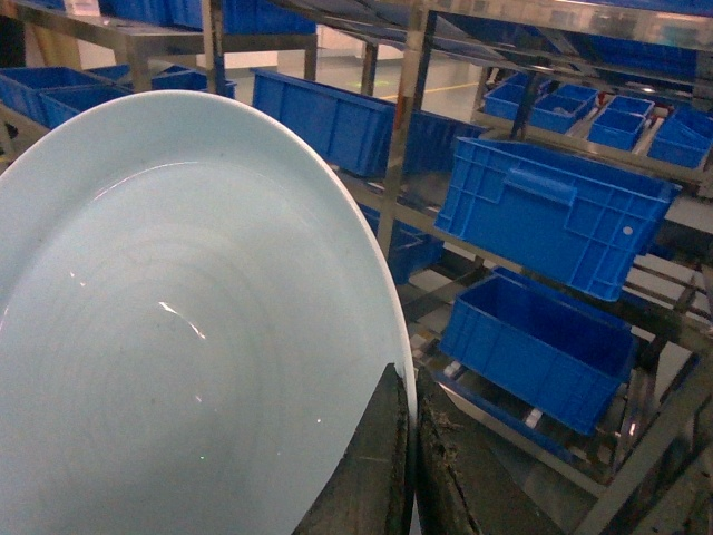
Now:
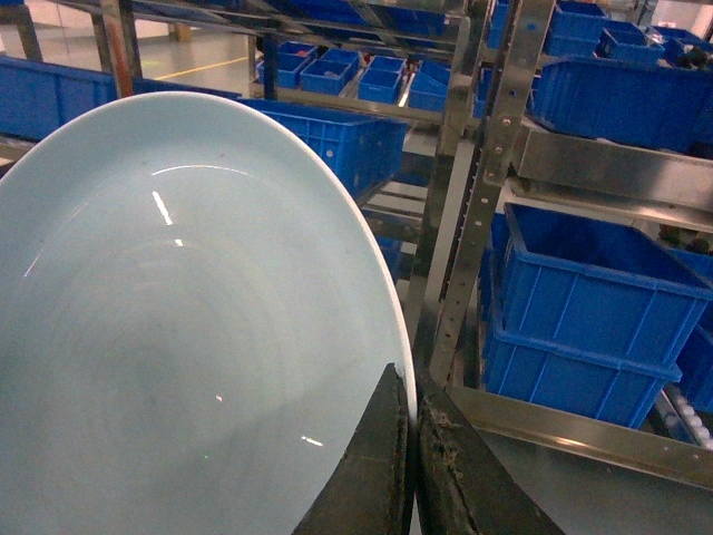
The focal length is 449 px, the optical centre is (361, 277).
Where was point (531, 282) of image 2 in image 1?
out of view
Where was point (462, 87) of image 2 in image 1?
out of view
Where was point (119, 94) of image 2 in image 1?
[393, 124]
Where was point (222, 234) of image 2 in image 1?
moved
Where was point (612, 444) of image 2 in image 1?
out of view
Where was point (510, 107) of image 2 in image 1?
out of view
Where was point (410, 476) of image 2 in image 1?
on the gripper
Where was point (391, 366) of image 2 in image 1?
on the gripper
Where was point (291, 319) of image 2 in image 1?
moved
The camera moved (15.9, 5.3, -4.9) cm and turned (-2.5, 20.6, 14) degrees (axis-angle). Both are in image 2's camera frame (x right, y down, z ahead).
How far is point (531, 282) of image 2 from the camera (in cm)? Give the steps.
Match in image 1: out of view, so can't triangulate
Depth ≈ 85.8 cm
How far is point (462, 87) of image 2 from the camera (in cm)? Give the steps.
Match in image 1: out of view, so can't triangulate
Depth ≈ 78.5 cm
